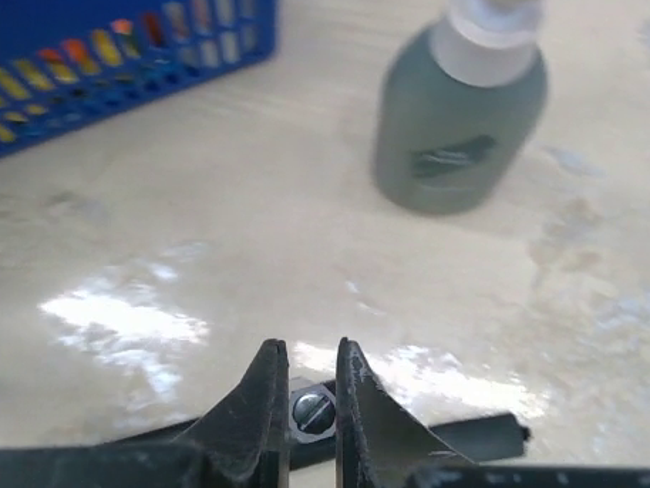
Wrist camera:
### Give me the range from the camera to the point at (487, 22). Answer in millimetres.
Roughly 235 millimetres from the viewpoint.

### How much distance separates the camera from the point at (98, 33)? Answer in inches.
The point at (98, 33) sits about 13.1 inches away.

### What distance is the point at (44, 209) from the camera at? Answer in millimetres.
I'd say 394 millimetres.

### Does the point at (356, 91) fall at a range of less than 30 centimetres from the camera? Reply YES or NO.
NO

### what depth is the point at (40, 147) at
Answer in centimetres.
That's 41.0 centimetres.

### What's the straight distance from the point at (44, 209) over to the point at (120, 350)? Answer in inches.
Around 4.7 inches.

